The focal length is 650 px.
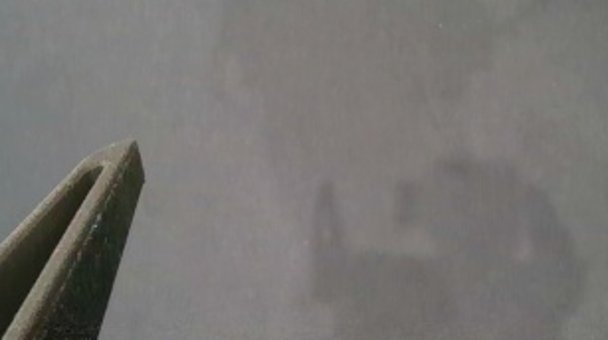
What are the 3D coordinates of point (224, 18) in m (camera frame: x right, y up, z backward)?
(-0.041, 0.078, -0.336)

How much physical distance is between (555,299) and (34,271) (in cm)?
27.0

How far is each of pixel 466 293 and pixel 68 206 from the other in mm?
248

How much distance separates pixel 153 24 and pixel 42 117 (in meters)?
0.082

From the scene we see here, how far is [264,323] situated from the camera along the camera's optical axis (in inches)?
13.37

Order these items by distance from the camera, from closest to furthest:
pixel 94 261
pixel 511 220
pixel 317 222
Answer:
pixel 94 261 < pixel 511 220 < pixel 317 222

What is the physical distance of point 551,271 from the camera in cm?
30.6

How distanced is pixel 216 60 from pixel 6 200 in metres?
0.146

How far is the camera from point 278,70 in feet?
1.088

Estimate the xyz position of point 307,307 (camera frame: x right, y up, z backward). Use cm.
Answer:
(0.2, -7.2, -33.4)

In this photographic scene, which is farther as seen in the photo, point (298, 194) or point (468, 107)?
point (298, 194)

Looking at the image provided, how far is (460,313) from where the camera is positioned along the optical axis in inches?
12.47

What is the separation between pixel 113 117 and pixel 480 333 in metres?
0.223

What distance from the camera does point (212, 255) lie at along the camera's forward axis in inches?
13.56

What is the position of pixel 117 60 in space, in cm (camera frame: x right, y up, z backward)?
(-9.9, 5.9, -35.0)

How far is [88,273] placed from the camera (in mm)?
98

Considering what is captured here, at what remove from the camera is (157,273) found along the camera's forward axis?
0.352 m

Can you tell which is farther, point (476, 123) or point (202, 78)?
point (202, 78)

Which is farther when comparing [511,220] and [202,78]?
[202,78]

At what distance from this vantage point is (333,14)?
324 millimetres

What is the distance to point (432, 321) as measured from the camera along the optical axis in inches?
12.60

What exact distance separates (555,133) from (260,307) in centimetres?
17.3

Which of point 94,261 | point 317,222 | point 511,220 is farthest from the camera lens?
point 317,222
